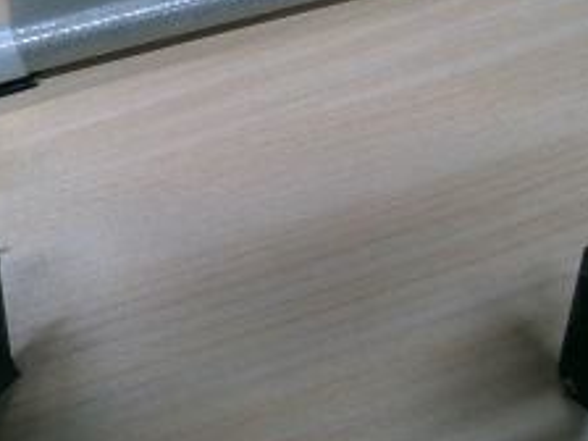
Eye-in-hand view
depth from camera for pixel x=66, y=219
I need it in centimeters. About 11 cm.
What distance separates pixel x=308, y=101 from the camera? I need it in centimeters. I'd estimate 12 cm.
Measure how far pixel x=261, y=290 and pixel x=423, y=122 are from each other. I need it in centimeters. ~5 cm
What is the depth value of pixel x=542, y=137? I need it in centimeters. 13 cm, roughly.
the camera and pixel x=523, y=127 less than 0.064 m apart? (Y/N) N
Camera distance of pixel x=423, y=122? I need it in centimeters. About 12 cm.
